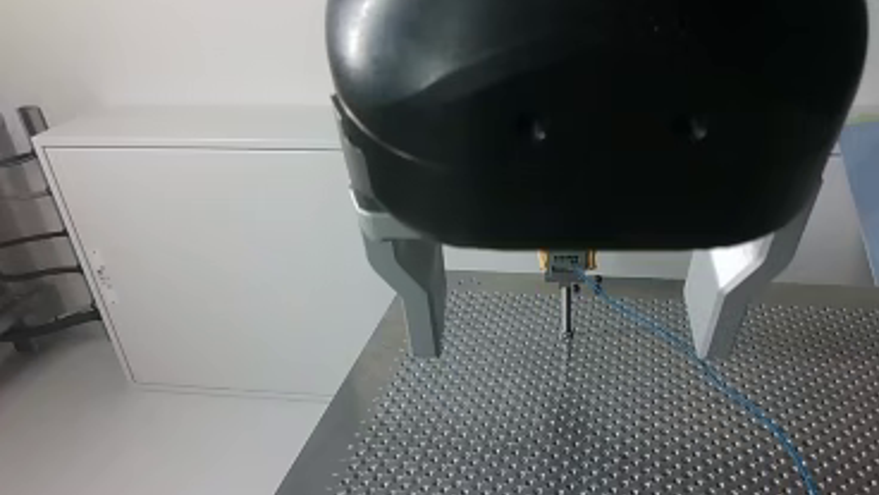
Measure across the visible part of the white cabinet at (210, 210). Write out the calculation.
True size ≈ 74.8 cm
Edge pixels: (175, 106), (271, 391)
Size in the image = √((271 - 175)² + (391 - 106)²) = 301 px
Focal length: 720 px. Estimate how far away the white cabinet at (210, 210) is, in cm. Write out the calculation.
Depth = focal length × true size / size in the image = 720 × 74.8 / 301 = 178.9 cm
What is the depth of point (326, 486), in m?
0.709
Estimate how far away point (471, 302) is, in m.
1.003
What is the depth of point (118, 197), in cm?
169.3
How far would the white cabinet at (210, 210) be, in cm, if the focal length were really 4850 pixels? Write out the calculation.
Depth = focal length × true size / size in the image = 4850 × 74.8 / 301 = 1205.2 cm
